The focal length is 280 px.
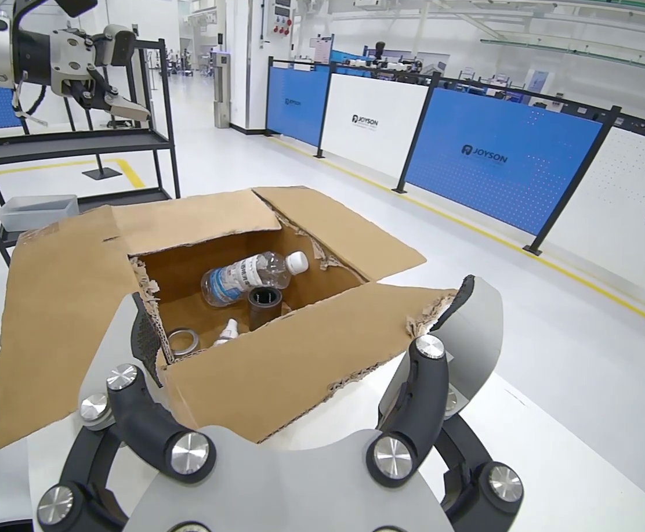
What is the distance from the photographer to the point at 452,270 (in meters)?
2.038

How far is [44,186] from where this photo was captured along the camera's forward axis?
192.1 cm

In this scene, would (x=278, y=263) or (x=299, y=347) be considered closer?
(x=299, y=347)

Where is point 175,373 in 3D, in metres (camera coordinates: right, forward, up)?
(-0.114, 0.204, -0.083)

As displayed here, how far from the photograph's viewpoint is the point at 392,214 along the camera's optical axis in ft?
8.839

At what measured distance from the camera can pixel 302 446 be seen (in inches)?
13.05

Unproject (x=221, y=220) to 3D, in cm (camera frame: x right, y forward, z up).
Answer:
(-15.5, 40.5, 6.5)

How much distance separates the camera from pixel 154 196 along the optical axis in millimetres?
1504

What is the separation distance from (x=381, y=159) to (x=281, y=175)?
122.7 centimetres

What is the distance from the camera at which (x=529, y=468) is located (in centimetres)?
35.4

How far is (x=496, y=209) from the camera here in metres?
2.686

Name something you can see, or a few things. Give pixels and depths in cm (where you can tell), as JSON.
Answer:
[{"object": "clear tub", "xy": [37, 209]}, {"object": "black shelf rack", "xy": [62, 141], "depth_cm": 109.4}, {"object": "black cylinder", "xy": [265, 309], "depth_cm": 39.3}, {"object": "grey ring", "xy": [183, 341]}, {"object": "small white bottle", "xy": [227, 331]}, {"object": "clear water bottle", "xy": [241, 285]}]

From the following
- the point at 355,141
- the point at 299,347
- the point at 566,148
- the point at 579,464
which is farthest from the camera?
the point at 355,141

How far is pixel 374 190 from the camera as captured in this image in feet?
10.353

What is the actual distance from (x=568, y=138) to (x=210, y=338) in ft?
9.603

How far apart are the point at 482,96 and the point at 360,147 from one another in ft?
4.635

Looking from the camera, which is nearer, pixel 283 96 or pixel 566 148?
pixel 566 148

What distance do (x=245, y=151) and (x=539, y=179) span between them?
3.168m
